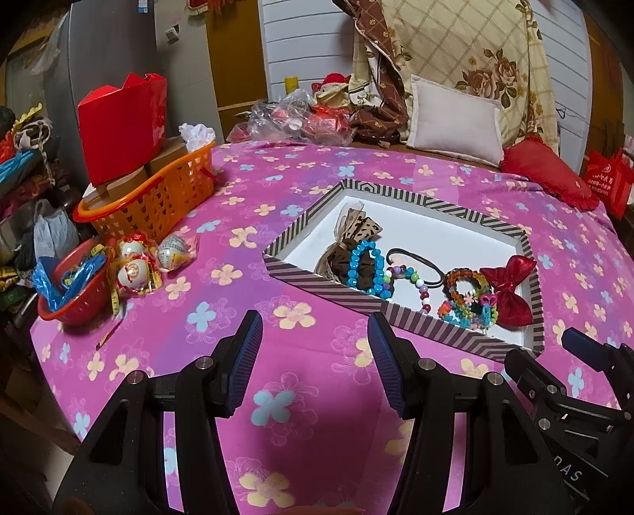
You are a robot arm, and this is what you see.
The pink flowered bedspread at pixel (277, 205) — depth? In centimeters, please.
Approximately 44.3cm.
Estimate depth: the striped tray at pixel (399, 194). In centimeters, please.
Approximately 37.9cm.
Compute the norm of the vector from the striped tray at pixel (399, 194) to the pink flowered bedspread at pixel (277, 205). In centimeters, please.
Approximately 21.9cm.
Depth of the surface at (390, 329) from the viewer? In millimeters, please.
Approximately 102mm.
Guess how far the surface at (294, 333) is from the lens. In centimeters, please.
Approximately 24.2cm.
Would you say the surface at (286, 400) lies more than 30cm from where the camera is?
No.
